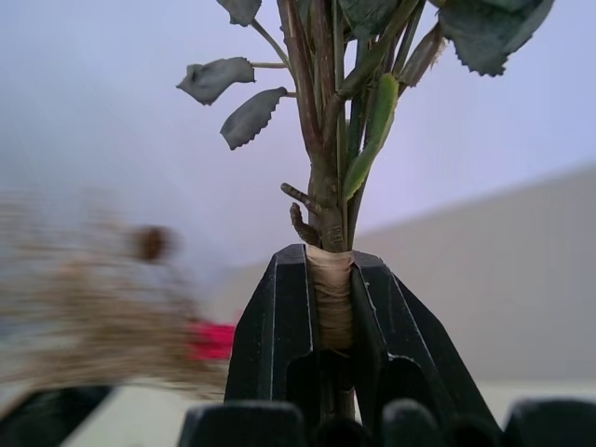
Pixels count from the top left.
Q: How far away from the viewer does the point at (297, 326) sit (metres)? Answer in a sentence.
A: The estimated depth of the point at (297, 326) from the camera is 0.063m.
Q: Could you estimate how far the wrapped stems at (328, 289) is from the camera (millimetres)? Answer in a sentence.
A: From the lens, the wrapped stems at (328, 289) is about 80mm away.
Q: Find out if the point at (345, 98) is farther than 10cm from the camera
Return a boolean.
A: False
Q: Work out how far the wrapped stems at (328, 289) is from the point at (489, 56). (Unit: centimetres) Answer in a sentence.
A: The direct distance between the wrapped stems at (328, 289) and the point at (489, 56) works out to 6.1cm.
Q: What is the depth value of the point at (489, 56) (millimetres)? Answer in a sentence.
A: The point at (489, 56) sits 78mm from the camera.
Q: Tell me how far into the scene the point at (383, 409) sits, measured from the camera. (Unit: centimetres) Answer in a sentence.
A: Seen from the camera, the point at (383, 409) lies at a depth of 6.4cm.
